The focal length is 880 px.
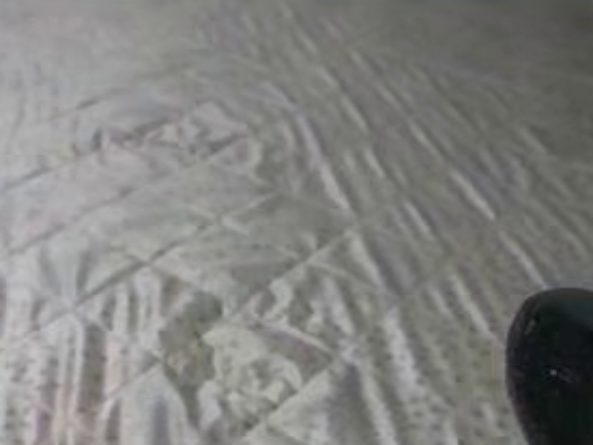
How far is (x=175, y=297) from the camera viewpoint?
0.69 m

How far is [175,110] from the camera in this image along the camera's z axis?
3.233ft

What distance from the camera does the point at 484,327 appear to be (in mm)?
710

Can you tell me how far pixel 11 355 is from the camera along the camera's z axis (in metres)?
0.61

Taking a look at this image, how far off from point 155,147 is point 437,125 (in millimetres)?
330

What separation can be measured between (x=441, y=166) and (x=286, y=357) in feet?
1.21

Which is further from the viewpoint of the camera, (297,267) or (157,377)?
(297,267)

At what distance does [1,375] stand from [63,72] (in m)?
0.55

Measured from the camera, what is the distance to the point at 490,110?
42.44 inches

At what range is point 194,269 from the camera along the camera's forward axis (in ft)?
2.40

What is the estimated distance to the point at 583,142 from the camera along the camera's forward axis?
40.52 inches

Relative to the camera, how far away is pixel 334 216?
82.8 centimetres

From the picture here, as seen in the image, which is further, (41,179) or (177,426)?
(41,179)

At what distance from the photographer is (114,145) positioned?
2.955ft

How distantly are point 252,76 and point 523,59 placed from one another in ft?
1.27

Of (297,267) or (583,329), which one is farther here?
(297,267)

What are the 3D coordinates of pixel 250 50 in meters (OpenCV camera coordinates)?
(-0.064, -0.226, 1.163)

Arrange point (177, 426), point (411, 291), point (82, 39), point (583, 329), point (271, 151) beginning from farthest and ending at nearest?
point (82, 39) > point (271, 151) > point (411, 291) > point (177, 426) > point (583, 329)

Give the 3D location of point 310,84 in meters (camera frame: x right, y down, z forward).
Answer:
(0.014, -0.167, 1.085)

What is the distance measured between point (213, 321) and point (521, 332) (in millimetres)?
581

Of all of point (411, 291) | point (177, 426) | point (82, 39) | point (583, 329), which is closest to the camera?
point (583, 329)

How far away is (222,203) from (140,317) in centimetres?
19.0

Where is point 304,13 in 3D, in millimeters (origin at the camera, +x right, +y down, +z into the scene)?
(7, -306, 1310)
